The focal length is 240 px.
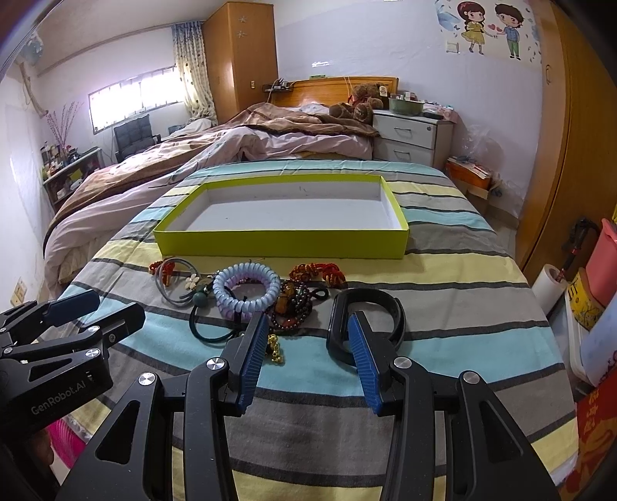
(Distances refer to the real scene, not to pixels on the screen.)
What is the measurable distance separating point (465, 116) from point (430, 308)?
162.1 cm

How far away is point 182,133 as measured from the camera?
2.09m

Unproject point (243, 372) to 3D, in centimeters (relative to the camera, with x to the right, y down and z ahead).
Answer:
(-2.2, 4.0, 7.5)

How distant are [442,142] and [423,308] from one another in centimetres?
135.0

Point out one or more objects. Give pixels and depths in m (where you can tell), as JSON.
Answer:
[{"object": "black band", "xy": [370, 312]}, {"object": "yellow-green tray", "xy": [278, 243], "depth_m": 0.224}]

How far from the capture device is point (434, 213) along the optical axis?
0.946 ft

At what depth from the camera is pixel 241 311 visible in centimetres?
16.7

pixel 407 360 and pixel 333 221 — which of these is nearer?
pixel 407 360

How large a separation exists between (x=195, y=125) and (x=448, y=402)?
2944 mm

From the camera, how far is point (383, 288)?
0.19 metres

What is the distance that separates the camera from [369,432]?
104 millimetres

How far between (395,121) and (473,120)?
610mm

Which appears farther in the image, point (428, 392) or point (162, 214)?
point (162, 214)

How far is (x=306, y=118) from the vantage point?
4.196ft

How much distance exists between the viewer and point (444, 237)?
0.24 m

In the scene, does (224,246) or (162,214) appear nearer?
(224,246)

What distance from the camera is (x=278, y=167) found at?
46.0 cm

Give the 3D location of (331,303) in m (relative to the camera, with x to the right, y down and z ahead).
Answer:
(0.020, 0.035, 0.186)
